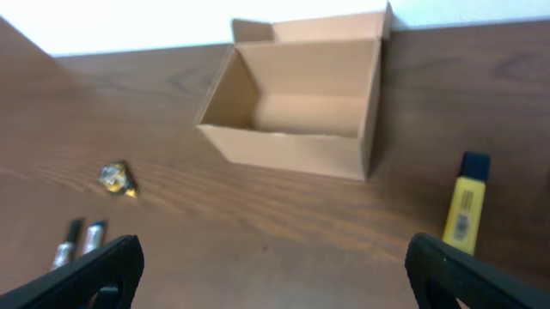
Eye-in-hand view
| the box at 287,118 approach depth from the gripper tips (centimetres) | 33 |
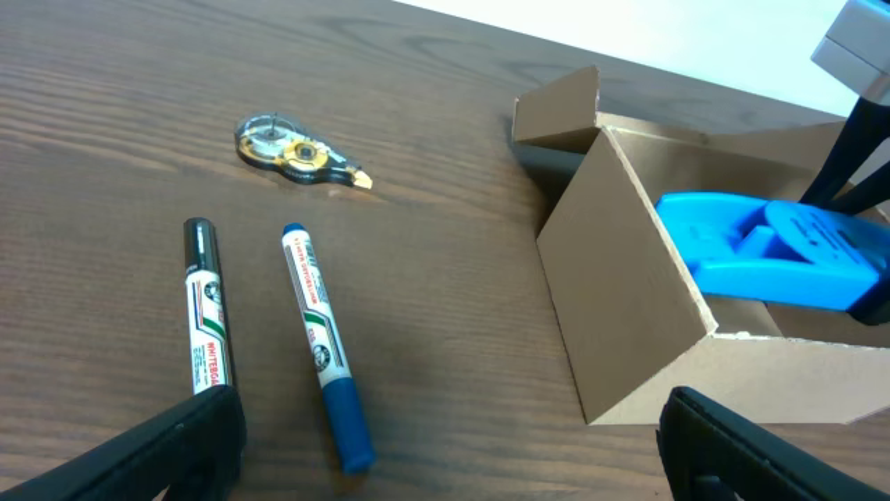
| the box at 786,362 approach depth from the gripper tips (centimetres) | 9 |
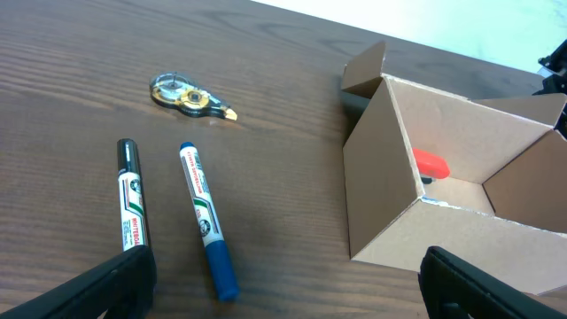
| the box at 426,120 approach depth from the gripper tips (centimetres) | 21 |
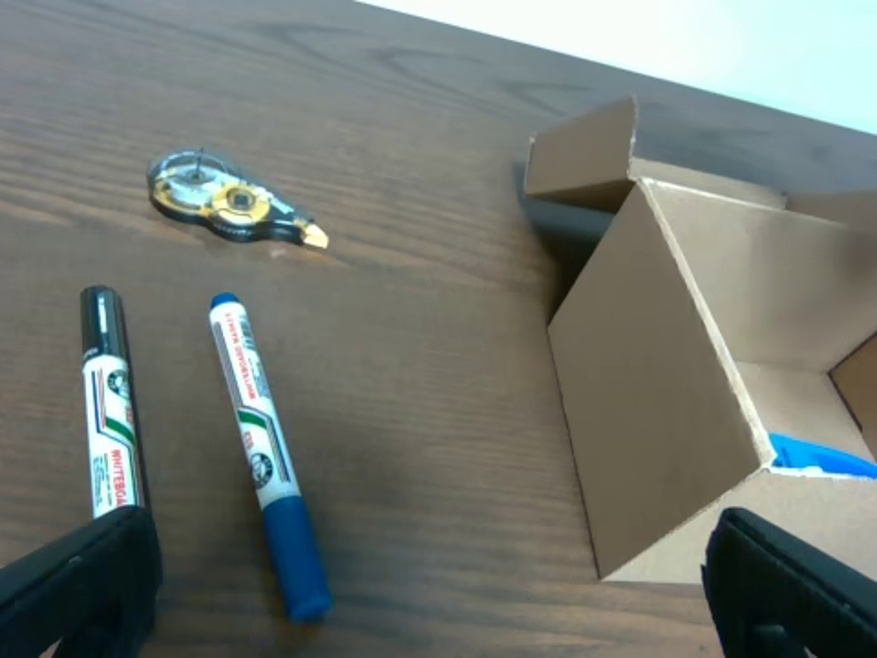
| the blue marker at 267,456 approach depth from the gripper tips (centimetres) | 10 |
